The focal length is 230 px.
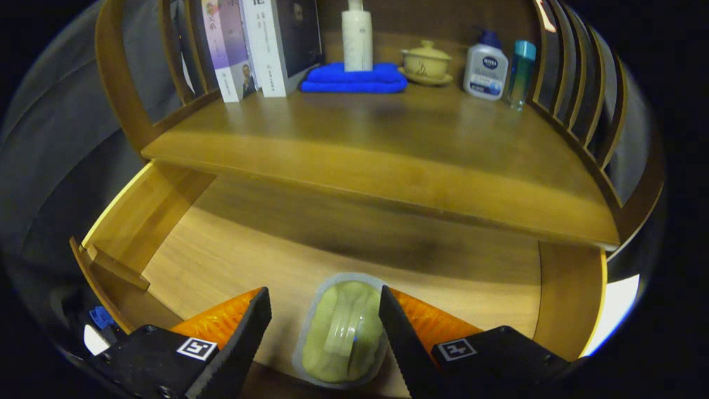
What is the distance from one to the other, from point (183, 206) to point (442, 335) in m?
0.338

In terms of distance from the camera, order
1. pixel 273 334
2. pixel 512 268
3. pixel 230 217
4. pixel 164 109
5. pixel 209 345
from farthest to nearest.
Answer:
1. pixel 164 109
2. pixel 230 217
3. pixel 512 268
4. pixel 273 334
5. pixel 209 345

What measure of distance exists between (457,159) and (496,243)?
0.138 meters

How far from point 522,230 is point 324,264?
18.1cm

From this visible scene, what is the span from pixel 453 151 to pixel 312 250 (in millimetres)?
174

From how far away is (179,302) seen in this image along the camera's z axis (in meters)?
0.176

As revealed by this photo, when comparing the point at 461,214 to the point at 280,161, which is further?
the point at 280,161

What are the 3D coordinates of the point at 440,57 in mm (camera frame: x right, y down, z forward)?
(132, -235, 257)

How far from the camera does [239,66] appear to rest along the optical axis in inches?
9.54

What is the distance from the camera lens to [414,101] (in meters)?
0.256

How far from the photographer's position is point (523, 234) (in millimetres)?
131

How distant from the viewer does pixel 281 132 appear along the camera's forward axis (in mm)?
201

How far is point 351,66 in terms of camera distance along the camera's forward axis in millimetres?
290

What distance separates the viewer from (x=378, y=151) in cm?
17.5

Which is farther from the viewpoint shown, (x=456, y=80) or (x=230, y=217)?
(x=456, y=80)

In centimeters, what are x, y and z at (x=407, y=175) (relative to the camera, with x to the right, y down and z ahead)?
(3.6, -1.8, 15.4)

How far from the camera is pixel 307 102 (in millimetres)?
252
